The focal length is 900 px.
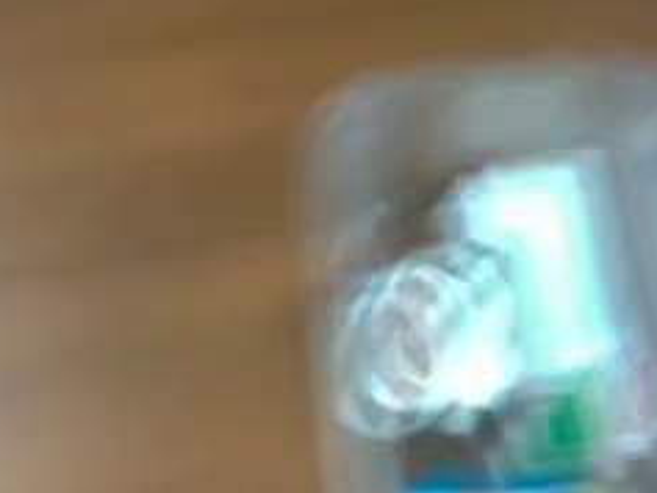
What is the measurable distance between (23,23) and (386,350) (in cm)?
22.1

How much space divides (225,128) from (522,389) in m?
0.169

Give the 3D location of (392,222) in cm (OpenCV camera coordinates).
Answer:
(2.7, -1.0, 39.6)

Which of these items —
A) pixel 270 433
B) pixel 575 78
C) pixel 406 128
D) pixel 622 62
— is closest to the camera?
pixel 575 78

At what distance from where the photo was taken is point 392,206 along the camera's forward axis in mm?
397

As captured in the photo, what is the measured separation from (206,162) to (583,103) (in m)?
0.160

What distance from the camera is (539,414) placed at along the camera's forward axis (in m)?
0.357

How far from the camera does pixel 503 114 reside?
1.111ft

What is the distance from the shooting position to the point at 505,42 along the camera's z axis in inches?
16.54

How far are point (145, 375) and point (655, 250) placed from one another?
0.220 m

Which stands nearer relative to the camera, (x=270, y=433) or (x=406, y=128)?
(x=406, y=128)

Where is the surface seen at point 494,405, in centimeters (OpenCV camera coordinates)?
(6.5, 6.3, 36.0)

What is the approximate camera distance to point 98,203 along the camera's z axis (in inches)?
15.28

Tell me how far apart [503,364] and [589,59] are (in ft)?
0.510

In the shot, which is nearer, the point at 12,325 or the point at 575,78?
the point at 575,78

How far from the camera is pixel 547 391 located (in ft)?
1.167

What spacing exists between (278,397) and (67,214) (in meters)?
0.120

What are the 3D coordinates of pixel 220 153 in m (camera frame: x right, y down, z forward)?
(-0.048, -0.041, 0.398)

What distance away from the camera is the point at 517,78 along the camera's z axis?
309mm

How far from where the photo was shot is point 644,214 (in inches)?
15.18

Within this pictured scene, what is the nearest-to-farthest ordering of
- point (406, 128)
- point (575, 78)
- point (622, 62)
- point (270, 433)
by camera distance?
point (575, 78) < point (406, 128) < point (270, 433) < point (622, 62)

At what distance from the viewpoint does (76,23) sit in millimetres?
407
